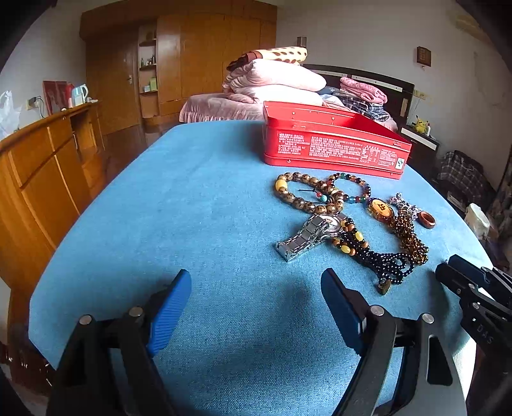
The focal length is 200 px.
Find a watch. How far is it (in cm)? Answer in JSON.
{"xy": [320, 227], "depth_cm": 15.2}
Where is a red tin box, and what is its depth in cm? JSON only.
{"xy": [303, 136], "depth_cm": 24.3}
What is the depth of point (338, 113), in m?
0.411
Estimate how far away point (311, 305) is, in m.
0.117
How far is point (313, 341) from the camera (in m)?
0.097
